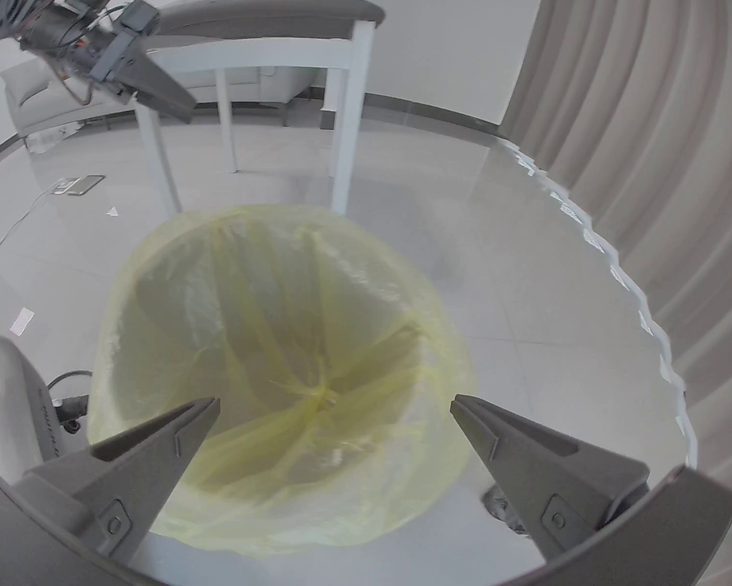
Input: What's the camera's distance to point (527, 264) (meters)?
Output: I'd say 0.67m.
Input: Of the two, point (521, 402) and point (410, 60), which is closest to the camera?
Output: I'd say point (521, 402).
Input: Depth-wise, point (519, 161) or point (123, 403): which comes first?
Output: point (123, 403)
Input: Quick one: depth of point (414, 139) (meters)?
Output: Somewhere near 1.20m.
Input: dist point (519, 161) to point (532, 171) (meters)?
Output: Somewhere around 0.14m.
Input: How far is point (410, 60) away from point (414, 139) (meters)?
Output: ~0.78m
